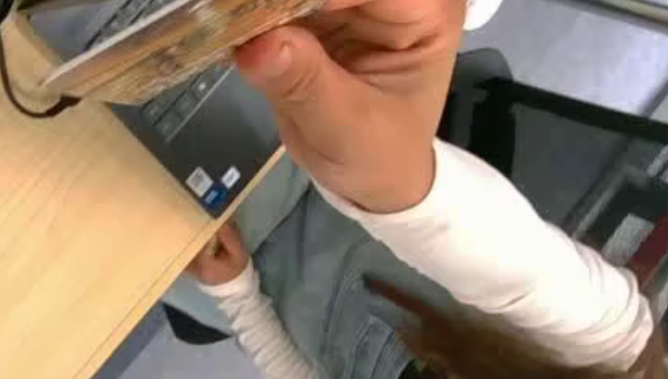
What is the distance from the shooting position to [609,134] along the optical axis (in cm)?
102.6

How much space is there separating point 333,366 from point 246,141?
359 millimetres

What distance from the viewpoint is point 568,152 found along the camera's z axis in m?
1.036

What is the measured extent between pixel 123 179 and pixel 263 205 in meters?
0.336

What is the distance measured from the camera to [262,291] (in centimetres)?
86.9

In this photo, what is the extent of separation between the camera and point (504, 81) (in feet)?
3.566

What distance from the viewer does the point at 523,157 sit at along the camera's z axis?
3.462 ft

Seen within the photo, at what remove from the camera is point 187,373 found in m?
1.953

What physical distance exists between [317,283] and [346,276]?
4.0 cm

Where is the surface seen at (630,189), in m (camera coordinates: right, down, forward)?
(0.404, 0.003, 0.992)

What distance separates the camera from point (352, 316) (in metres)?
0.818

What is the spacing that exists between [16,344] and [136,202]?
145 millimetres

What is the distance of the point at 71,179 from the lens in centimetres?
49.6

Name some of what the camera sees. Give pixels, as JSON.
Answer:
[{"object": "ID card", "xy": [208, 4]}]

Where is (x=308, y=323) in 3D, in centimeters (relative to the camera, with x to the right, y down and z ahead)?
(-3.2, 16.8, 85.6)
